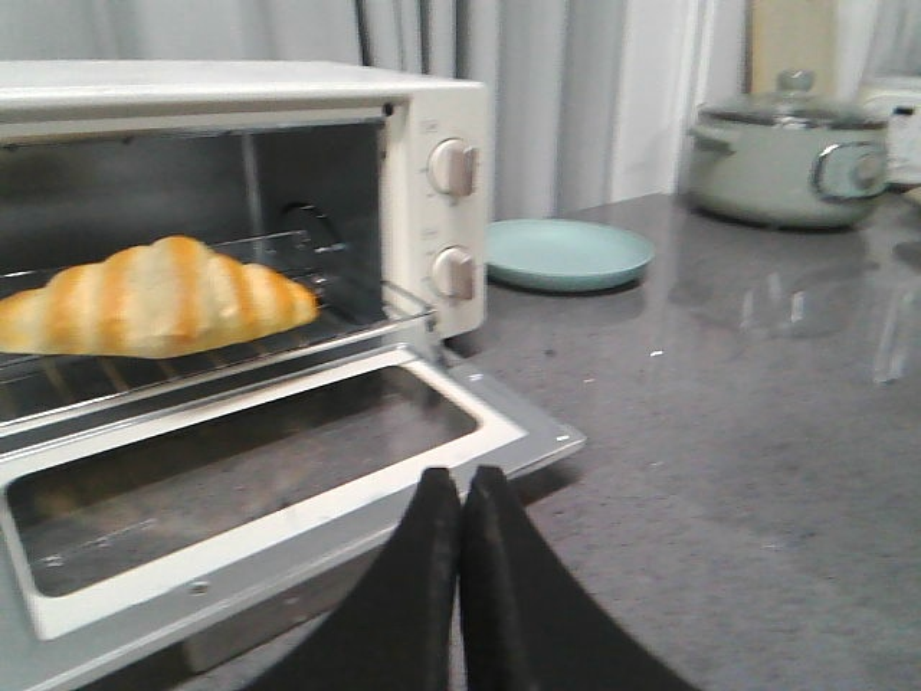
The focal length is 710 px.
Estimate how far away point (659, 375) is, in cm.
52.3
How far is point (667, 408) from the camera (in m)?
0.48
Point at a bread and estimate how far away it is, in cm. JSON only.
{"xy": [167, 298], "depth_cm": 34.5}
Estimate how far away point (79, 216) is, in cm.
53.2
